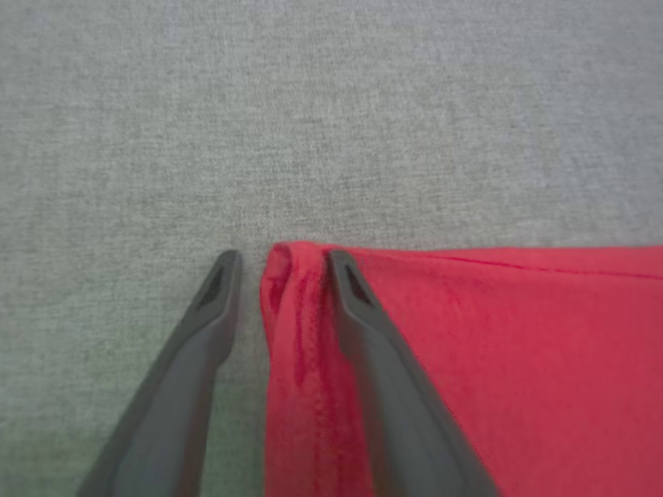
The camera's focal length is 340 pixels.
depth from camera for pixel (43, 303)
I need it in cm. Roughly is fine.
~8 centimetres
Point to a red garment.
(295, 330)
